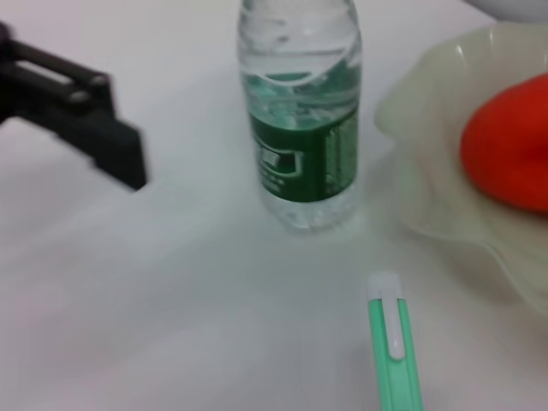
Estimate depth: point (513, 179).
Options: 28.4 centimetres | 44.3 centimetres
28.4 centimetres
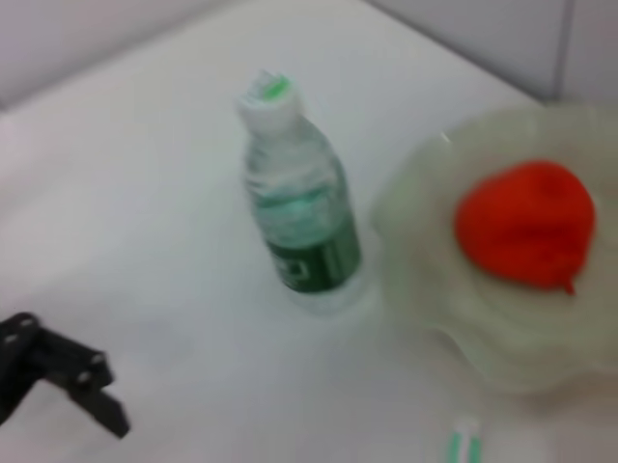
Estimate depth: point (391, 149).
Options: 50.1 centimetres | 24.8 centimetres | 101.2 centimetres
50.1 centimetres
